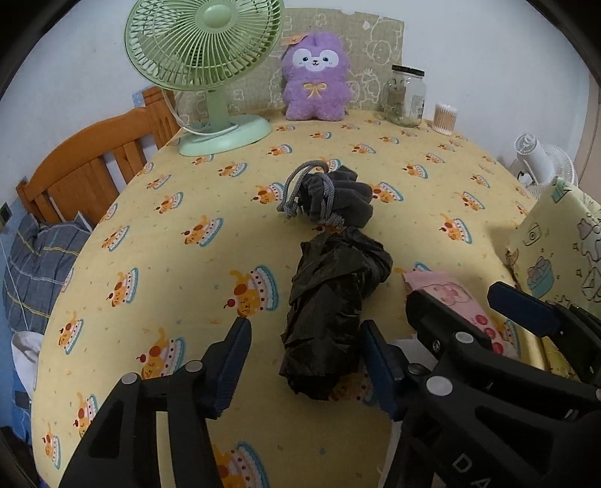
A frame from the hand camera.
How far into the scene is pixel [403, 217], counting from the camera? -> Looks like 19.5 cm.
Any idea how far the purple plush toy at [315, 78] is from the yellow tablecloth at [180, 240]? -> That's roughly 38.5 cm.
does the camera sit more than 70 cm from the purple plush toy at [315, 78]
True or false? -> false
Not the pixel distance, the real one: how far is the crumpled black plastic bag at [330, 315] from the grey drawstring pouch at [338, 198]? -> The distance is about 9.8 cm.
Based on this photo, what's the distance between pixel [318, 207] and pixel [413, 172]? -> Close to 17.1 cm.
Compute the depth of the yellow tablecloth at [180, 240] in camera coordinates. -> Estimated at 18.3 cm.
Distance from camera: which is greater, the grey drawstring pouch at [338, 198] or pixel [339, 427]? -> The grey drawstring pouch at [338, 198] is deeper.
